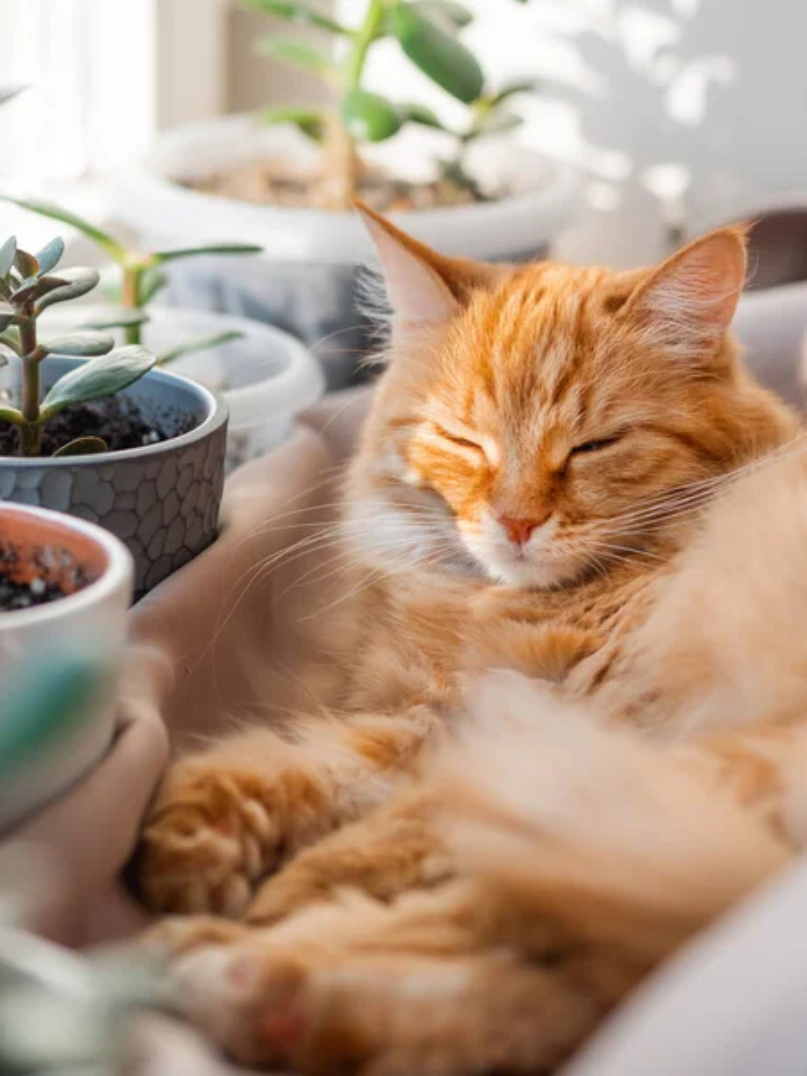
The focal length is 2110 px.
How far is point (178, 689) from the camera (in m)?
0.571
